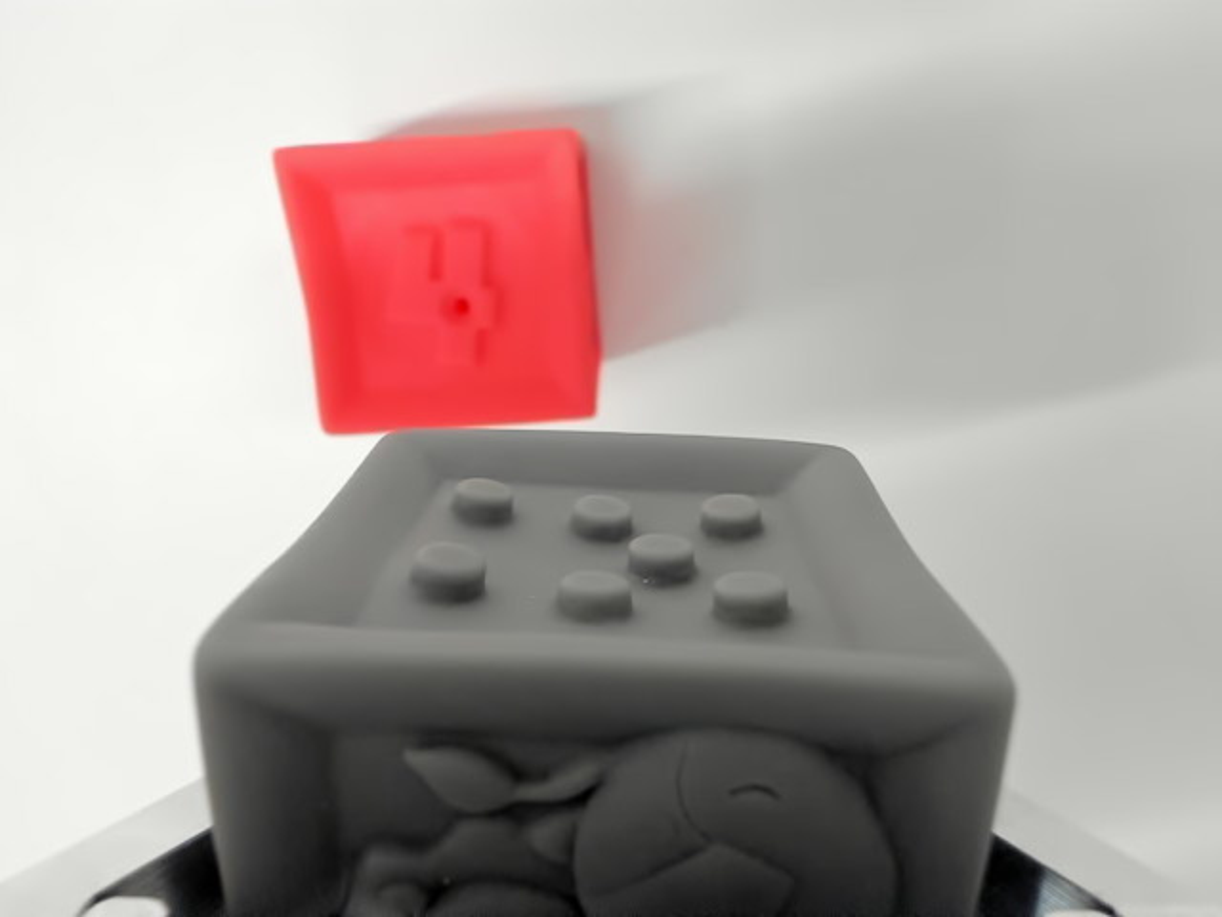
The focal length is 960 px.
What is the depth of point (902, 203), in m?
0.23
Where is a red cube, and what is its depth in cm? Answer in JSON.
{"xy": [443, 247], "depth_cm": 18.5}
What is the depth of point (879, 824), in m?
0.07
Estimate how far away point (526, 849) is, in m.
0.07
